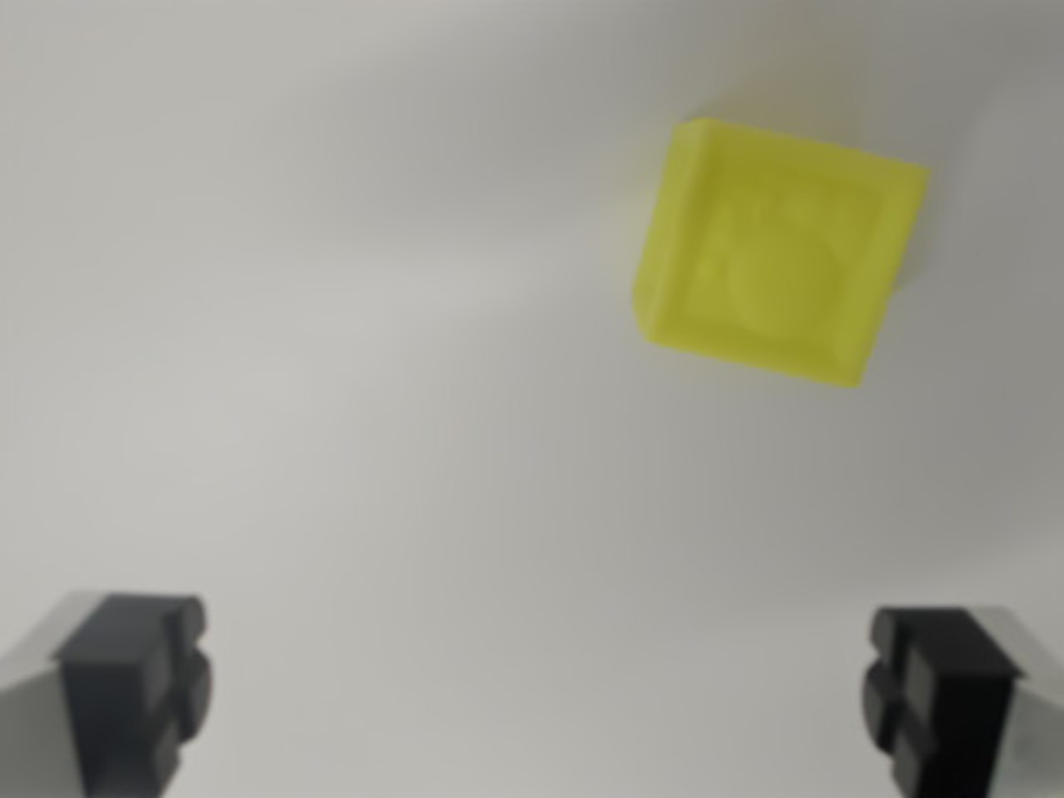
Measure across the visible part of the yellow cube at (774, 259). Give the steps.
Actual span ~ 5.3 cm
Edge pixels: (748, 364), (804, 139)
Span in the image = sqrt((804 - 748)**2 + (364 - 139)**2) = 232 px
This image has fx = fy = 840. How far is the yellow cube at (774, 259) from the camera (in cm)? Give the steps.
Depth = focal length * actual span / span in the image = 840 * 5.3 / 232 = 19.2 cm
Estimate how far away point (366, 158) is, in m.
0.245
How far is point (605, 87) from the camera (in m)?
0.239
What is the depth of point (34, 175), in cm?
24.7
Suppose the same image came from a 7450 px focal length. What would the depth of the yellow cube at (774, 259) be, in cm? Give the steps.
Depth = focal length * actual span / span in the image = 7450 * 5.3 / 232 = 170.2 cm
